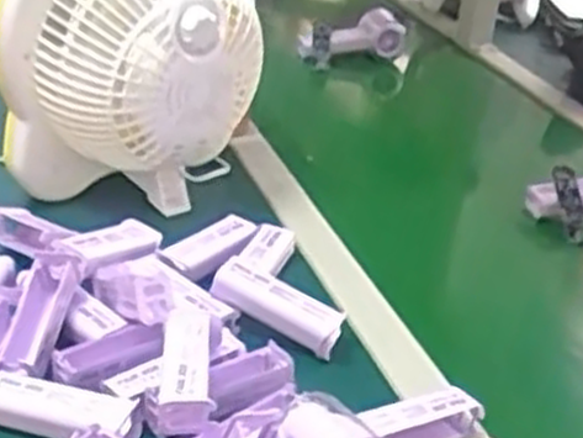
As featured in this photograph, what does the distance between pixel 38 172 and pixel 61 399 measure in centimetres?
32.3

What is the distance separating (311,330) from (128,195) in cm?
31.5

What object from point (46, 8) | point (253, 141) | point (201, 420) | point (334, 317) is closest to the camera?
point (201, 420)

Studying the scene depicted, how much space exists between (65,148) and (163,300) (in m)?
0.267

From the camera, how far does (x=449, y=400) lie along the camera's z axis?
638mm

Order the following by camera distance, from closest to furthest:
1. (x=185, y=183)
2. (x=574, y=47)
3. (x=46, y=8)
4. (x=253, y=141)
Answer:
(x=46, y=8), (x=185, y=183), (x=253, y=141), (x=574, y=47)

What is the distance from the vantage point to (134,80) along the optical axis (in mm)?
811

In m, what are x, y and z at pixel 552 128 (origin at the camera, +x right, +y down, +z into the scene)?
(0.349, -0.119, 1.312)

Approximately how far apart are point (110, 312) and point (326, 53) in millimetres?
724

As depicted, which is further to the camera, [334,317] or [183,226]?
[183,226]

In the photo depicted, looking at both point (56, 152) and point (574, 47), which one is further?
point (574, 47)

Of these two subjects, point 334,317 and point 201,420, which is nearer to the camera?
point 201,420

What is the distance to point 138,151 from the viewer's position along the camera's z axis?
33.87 inches

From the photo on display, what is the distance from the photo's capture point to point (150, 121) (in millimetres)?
845

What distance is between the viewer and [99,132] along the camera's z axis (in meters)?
0.846

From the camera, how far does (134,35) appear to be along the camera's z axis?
82.8 cm

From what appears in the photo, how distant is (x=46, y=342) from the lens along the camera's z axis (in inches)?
26.76

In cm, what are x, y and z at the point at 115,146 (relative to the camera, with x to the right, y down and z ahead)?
(-15.1, -6.2, 85.6)

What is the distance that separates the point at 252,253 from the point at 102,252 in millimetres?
124

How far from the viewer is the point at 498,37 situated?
160.6 centimetres

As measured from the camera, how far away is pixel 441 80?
1607 mm

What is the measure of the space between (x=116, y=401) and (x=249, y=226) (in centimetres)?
26.3

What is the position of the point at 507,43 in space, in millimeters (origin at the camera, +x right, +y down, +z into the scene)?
(344, -277, 1579)
